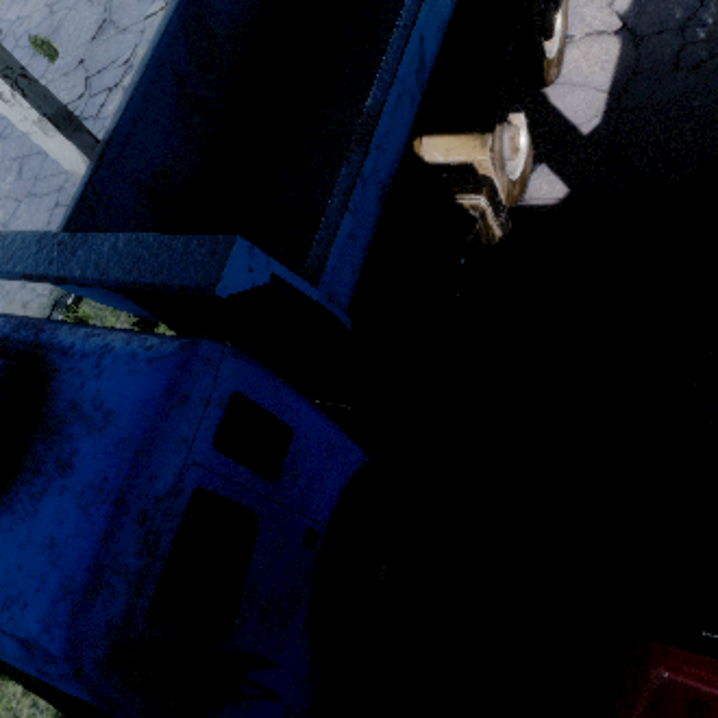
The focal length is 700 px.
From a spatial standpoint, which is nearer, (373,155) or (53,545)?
(53,545)

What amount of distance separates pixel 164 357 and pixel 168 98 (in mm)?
3928

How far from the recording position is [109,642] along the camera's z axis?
3.09m

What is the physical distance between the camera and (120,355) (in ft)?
11.9

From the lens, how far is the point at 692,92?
734cm

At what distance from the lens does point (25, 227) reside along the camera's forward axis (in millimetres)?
11611

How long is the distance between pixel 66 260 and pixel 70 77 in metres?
11.0

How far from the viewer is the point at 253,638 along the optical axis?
13.1 ft

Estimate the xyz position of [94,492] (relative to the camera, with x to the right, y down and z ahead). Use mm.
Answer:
(-1282, 648, 3239)

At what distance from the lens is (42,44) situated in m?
13.5

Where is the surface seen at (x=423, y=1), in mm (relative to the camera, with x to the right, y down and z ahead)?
(423, -2505, 5030)

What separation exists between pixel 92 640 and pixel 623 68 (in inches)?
301

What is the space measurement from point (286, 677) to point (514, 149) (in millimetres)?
5380

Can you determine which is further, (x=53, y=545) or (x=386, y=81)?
(x=386, y=81)

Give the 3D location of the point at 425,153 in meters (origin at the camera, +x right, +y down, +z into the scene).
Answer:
(0.60, -1.95, 6.80)

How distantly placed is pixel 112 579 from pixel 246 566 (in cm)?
95

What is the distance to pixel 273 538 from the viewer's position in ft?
13.3

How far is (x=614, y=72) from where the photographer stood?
25.8ft

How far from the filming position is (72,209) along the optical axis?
5.78 meters

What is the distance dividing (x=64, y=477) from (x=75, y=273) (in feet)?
4.29
